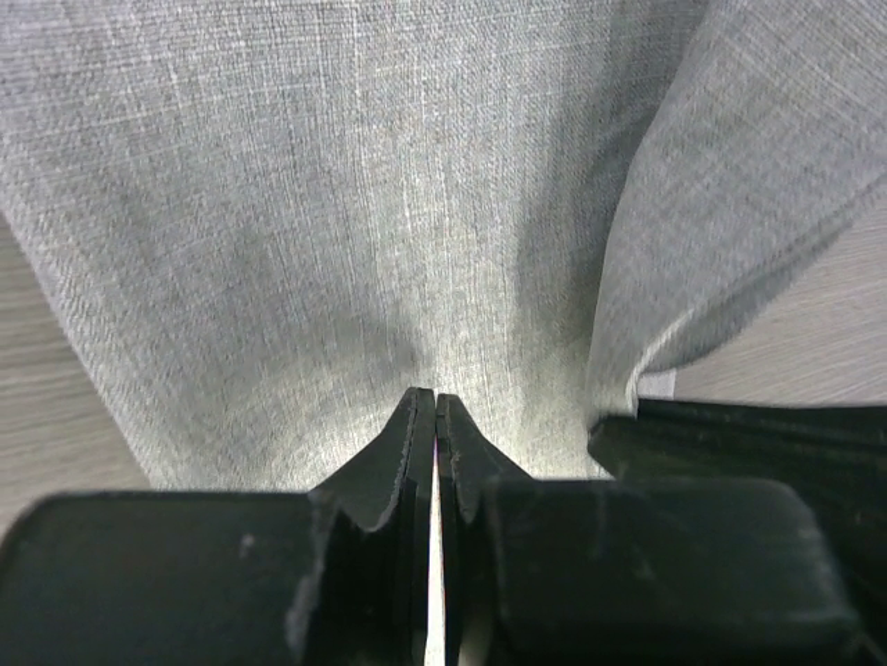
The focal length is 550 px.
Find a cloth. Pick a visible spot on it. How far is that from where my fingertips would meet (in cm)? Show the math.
Where the fingertips would meet: at (432, 402), depth ~ 14.9 cm
Cloth: at (287, 214), depth ~ 12.1 cm
Forward = object depth - fingertip depth = 12.1 - 14.9 = -2.8 cm
Right of the fingertips ~ -3.2 cm
Down from the fingertips ~ -4.5 cm
Total distance = sqrt(forward**2 + right**2 + down**2) = sqrt((-2.8)**2 + (-3.2)**2 + (-4.5)**2) = 6.2 cm
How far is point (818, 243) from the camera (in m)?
0.104
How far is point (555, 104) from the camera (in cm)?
14.3
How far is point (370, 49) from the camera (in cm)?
11.6
